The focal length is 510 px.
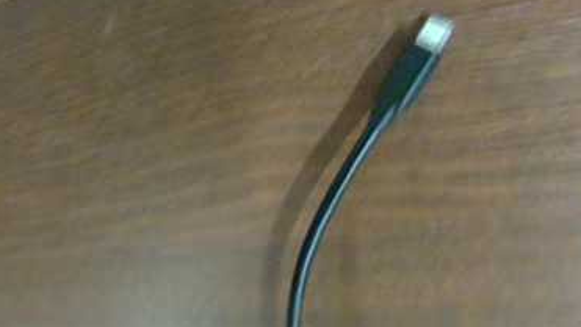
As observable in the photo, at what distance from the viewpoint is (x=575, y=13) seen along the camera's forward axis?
0.137 meters

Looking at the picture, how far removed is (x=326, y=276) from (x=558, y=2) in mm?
106

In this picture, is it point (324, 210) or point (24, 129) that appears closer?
point (324, 210)

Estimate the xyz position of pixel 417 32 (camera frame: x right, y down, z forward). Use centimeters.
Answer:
(3.6, -3.8, 15.1)

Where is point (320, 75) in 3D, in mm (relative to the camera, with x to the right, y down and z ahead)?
(9, -28, 163)

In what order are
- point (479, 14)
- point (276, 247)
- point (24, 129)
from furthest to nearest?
point (24, 129), point (276, 247), point (479, 14)

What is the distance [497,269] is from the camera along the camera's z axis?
15.4cm

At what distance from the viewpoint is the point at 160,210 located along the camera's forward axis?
194mm

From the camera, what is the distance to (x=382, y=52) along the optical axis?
6.11 inches

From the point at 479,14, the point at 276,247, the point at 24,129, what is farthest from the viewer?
the point at 24,129

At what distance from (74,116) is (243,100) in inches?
3.00

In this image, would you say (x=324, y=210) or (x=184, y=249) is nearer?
(x=324, y=210)

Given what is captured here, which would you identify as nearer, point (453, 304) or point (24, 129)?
point (453, 304)

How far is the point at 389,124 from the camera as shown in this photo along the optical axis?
15.5 cm

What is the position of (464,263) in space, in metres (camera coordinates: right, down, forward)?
(0.053, 0.031, 0.158)

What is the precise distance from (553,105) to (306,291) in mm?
97

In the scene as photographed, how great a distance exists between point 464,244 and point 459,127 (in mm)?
36

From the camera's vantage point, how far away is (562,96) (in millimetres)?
141

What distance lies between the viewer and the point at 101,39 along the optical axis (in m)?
0.190

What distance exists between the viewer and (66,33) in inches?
7.68

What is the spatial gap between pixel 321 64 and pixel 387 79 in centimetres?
2.2

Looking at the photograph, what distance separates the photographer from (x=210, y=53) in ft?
0.574

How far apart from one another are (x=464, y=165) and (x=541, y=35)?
0.131 ft
